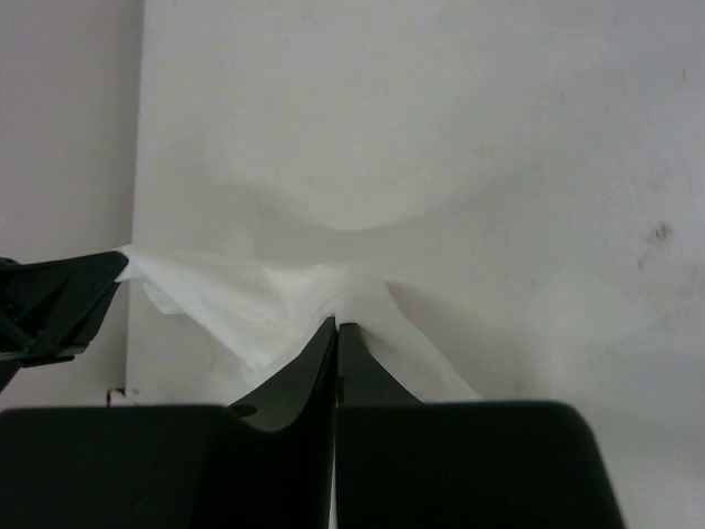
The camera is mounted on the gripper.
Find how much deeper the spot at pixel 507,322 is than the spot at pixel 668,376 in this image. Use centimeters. 6.1
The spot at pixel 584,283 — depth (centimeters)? 25.1
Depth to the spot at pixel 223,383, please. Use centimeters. 51.7
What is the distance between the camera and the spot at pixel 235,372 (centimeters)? 49.9
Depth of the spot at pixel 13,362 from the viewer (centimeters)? 31.3
